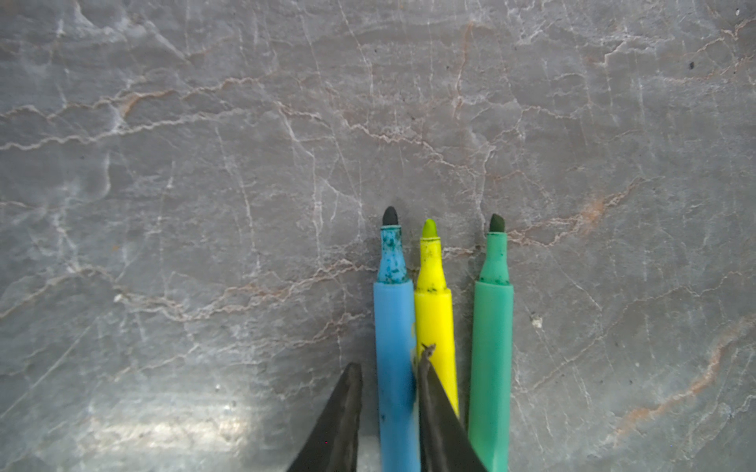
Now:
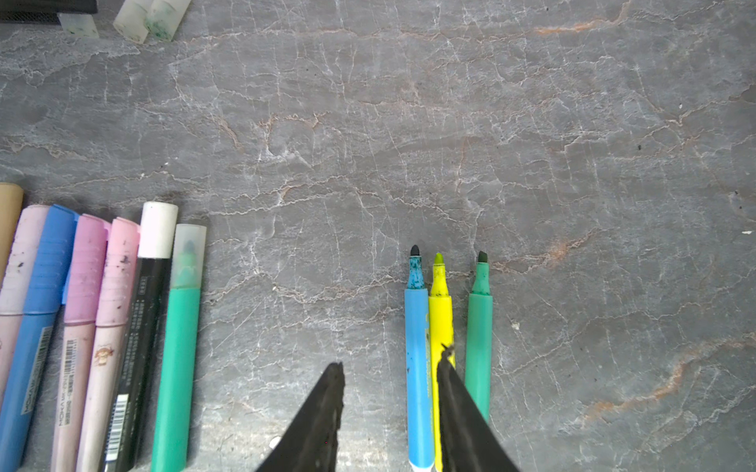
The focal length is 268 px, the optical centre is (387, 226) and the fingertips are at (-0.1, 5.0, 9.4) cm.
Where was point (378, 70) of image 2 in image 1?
out of view
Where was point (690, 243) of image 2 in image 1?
[736, 196]
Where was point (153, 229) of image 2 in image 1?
out of view
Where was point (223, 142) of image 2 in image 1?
out of view
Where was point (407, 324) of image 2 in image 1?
[379, 340]
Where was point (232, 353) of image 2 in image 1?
[29, 433]
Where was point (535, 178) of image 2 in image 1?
[566, 102]
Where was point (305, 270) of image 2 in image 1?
[184, 258]
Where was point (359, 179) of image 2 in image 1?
[285, 88]
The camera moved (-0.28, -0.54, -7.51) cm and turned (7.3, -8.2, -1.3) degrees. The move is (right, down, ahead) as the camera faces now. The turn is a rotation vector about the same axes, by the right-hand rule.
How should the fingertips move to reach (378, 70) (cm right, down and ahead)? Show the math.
Match in image 1: out of view, so can't triangulate
Estimated depth ≈ 19.8 cm
Right of the camera ≈ -0.7 cm
Down from the camera ≈ -10.8 cm
From the fingertips = (right, down, depth) - fingertips = (-0.7, -10.8, 19.8) - (-0.1, 5.0, 9.4) = (-0.6, -15.8, 10.4) cm
Between the fingers? no
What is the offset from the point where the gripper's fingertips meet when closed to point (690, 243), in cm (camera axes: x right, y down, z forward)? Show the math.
Match in image 1: (736, 196)
Lens distortion: small
With the camera's turn undone = (736, 196) rotated by (-7.3, 8.2, 1.3) degrees = (862, 238)
Shift in x = 862 - 690 = 172 px
Pixels from centre = 862 - 387 = 475 px
Depth = (focal length × move right - pixels from centre × move ahead) / shift = (268 × (-0.28) - 475 × (-7.51)) / 172 = (-75.04 - (-3567.25)) / 172 = 3492.21 / 172 = 20.3 cm
Right of the camera = (x - centre x) × depth / focal length = (690 - 387) × 20.3 / 268 = 23.0 cm
Down from the camera = (y - centre y) × depth / focal length = (243 - 226) × 20.3 / 268 = 1.3 cm
From the fingertips = (right, down, depth) - fingertips = (23.0, 1.3, 20.3) - (-0.1, 5.0, 9.4) = (23.1, -3.7, 10.9) cm
Between the fingers? no
